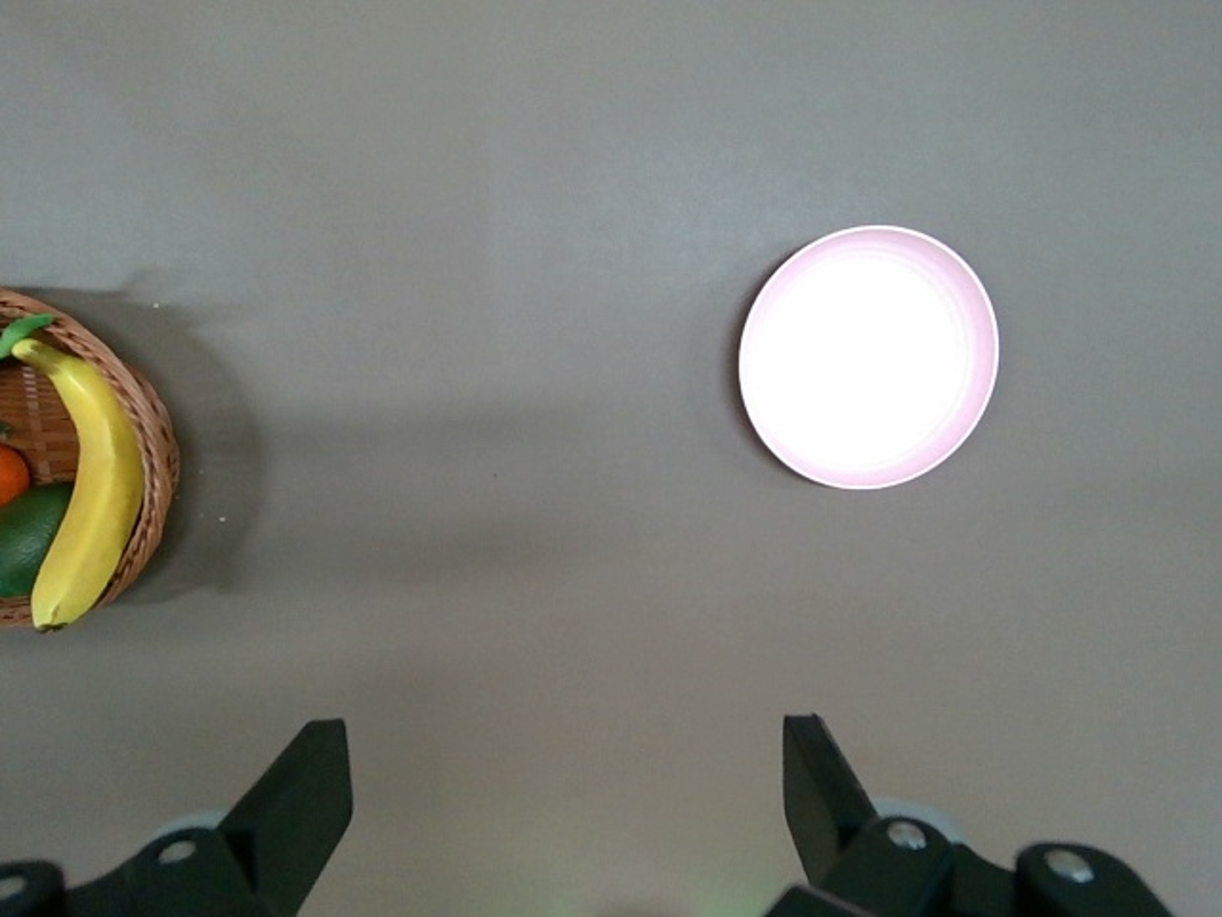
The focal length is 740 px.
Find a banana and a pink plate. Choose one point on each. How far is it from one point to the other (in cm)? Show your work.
Banana: at (96, 478), depth ≈ 51.4 cm
Pink plate: at (869, 360), depth ≈ 57.4 cm
Offset in the image plane ≈ 56.9 cm
Depth offset = 57.4 − 51.4 = 6.0 cm
Straight-line distance = √(offset in the image plane² + depth offset²) = √(56.9² + 6.0²) = 57.2 cm
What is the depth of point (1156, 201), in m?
0.559
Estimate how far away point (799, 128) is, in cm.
54.4
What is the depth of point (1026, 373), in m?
0.583
